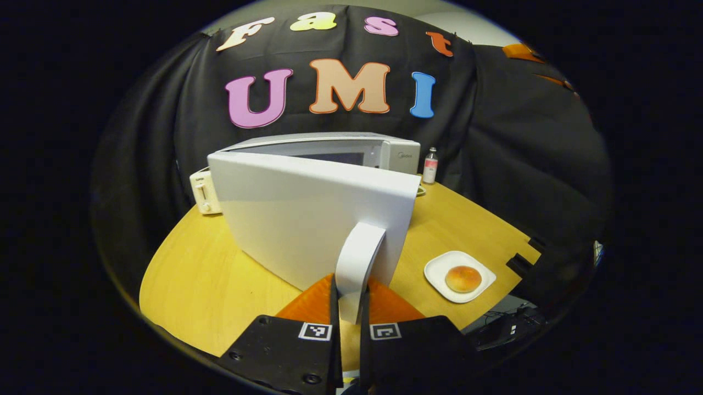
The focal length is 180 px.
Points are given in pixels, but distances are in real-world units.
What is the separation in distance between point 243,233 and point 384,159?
303mm

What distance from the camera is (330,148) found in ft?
1.044

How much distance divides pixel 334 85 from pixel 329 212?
696mm

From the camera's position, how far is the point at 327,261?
16.0 centimetres

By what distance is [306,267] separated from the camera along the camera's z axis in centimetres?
18.8

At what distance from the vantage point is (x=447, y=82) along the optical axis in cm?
61.3

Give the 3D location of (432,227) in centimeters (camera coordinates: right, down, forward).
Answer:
(22.6, 8.5, 44.5)

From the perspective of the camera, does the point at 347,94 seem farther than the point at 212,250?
Yes

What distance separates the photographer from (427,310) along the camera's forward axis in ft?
0.701

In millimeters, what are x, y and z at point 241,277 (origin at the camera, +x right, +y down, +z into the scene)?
(-215, 172, 267)

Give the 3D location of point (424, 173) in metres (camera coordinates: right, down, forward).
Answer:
(0.331, -0.139, 0.729)

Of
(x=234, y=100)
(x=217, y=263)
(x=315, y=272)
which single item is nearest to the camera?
(x=315, y=272)

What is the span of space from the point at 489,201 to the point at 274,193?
1112mm

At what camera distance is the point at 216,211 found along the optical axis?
0.467 m

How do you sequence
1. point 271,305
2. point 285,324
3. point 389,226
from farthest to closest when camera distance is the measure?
point 271,305, point 389,226, point 285,324

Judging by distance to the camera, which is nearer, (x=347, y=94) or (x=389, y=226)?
(x=389, y=226)

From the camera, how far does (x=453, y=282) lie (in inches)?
9.64

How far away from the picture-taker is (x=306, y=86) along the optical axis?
550 mm

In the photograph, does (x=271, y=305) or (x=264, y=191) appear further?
(x=271, y=305)

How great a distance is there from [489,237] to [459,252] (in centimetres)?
16.1

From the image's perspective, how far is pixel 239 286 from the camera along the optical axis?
0.243m

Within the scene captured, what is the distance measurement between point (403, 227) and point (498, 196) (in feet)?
3.399

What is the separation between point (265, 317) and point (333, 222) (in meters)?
0.091
